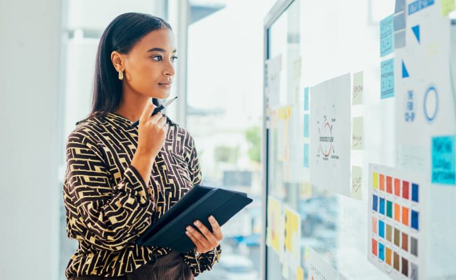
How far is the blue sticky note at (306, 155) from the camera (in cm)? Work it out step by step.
Edge pixels: (306, 143), (306, 167)
True size ≈ 7.2 cm
Apparent size = 167 - 143 = 24 px
Focal length ≈ 430 px
Distance = focal length · true size / apparent size = 430 · 7.2 / 24 = 129.0 cm
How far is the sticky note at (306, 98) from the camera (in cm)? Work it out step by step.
Edge pixels: (306, 87), (306, 110)
True size ≈ 6.8 cm
Apparent size = 110 - 87 = 23 px
Distance = focal length · true size / apparent size = 430 · 6.8 / 23 = 127.1 cm
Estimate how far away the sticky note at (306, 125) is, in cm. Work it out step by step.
Edge pixels: (306, 113), (306, 137)
True size ≈ 6.8 cm
Apparent size = 137 - 113 = 24 px
Distance = focal length · true size / apparent size = 430 · 6.8 / 24 = 121.8 cm
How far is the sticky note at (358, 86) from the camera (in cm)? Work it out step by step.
Edge pixels: (358, 72), (357, 104)
True size ≈ 6.8 cm
Apparent size = √((358 - 357)² + (104 - 72)²) = 32 px
Distance = focal length · true size / apparent size = 430 · 6.8 / 32 = 91.4 cm
